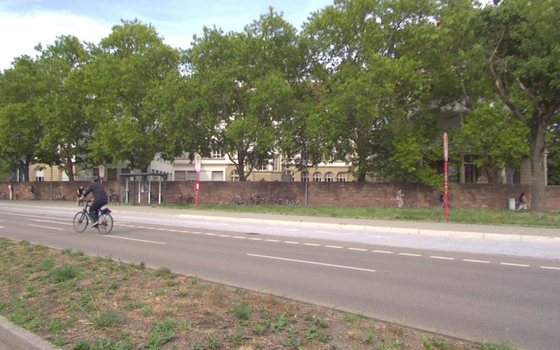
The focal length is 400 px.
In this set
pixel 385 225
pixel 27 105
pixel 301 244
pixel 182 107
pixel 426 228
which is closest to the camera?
pixel 301 244

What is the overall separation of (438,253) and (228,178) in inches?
2388

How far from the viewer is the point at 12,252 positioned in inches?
319

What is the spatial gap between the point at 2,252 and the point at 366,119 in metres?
27.1

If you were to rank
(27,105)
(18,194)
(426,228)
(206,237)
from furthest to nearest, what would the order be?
(18,194)
(27,105)
(426,228)
(206,237)

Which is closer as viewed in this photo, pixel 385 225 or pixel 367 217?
pixel 385 225

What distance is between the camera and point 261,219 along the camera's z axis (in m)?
20.1

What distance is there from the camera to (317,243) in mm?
12605

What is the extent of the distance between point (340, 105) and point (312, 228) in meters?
17.2

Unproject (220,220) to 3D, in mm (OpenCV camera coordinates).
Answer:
(-3056, 2267, 20190)

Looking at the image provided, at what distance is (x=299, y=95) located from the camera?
38.0 meters

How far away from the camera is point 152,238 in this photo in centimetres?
1279

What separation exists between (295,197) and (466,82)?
60.8ft

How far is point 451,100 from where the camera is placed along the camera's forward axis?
132 ft

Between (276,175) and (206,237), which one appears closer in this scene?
(206,237)

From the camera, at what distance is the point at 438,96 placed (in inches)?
1605

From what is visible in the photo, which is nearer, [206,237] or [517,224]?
[206,237]

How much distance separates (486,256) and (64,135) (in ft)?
117

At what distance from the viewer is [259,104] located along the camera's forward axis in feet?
105

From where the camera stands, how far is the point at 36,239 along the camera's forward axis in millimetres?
11221

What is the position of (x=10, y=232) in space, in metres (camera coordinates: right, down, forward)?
(-9.36, 1.96, 13.06)

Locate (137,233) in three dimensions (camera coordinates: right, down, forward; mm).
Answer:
(-5400, 2146, 14701)

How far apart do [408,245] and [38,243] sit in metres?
10.6
